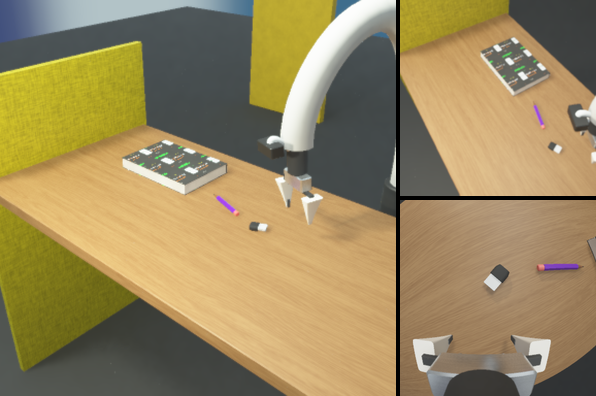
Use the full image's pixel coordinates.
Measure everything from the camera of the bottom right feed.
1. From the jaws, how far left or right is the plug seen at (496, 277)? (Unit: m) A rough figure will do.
Approximately 0.02 m right.
